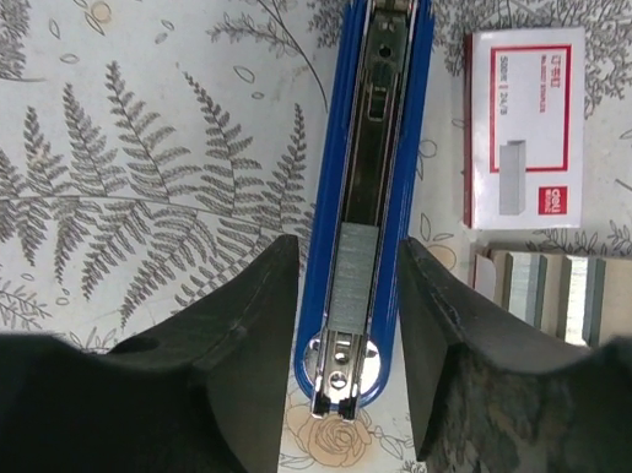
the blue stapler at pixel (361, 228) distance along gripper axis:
17 mm
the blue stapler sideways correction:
Right by 4 mm
